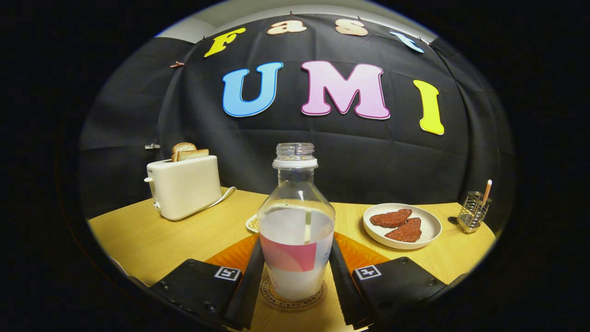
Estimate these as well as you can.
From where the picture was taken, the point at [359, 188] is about 21.0 inches away.
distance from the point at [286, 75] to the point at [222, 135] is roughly 16.3 inches
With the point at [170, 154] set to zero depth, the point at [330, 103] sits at -9.1 inches.
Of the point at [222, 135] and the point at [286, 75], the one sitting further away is the point at [222, 135].
